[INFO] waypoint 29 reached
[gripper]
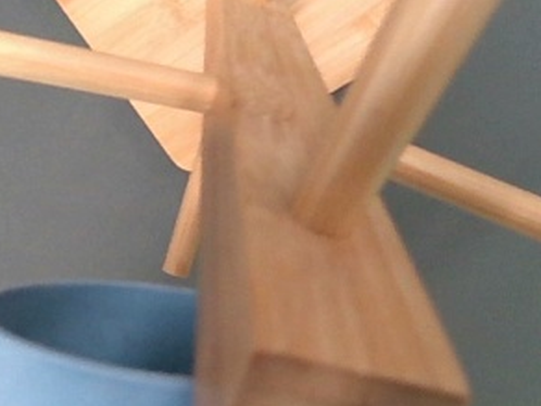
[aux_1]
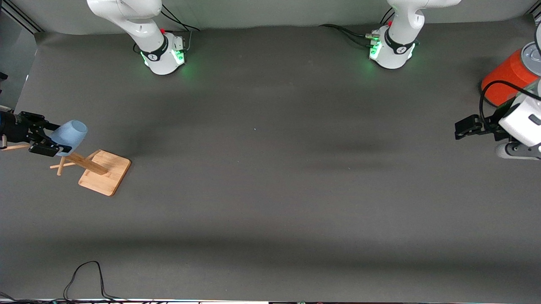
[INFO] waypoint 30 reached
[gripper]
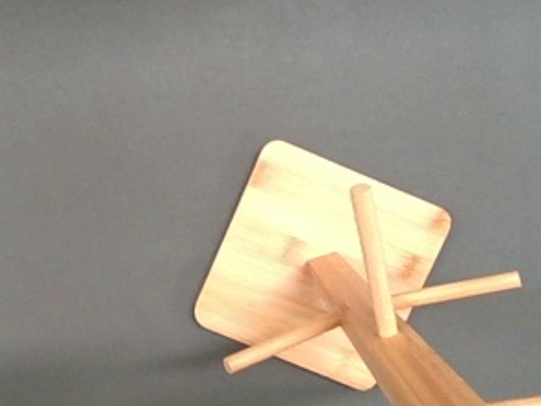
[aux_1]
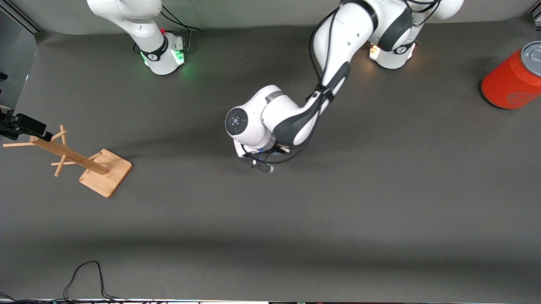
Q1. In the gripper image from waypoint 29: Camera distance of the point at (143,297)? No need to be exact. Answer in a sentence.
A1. From where the picture was taken, the point at (143,297) is about 19 cm away.

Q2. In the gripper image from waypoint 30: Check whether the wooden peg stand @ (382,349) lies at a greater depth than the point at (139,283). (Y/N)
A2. N.

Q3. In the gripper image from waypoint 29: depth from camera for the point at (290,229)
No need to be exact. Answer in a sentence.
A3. The distance from the camera to the point at (290,229) comes out to 11 cm.

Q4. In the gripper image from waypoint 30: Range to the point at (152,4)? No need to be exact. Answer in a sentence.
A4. The distance between the lens and the point at (152,4) is 55 cm.

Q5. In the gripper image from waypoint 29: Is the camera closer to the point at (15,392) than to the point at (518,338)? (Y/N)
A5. Y.

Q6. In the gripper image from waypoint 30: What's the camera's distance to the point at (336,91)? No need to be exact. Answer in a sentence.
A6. The estimated depth of the point at (336,91) from the camera is 58 cm.

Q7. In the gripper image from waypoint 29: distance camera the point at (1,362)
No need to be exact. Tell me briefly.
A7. The point at (1,362) sits 12 cm from the camera.

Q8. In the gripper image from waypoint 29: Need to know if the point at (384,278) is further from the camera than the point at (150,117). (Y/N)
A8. N.

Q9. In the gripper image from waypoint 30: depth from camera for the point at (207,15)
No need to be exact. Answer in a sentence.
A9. The estimated depth of the point at (207,15) from the camera is 56 cm.

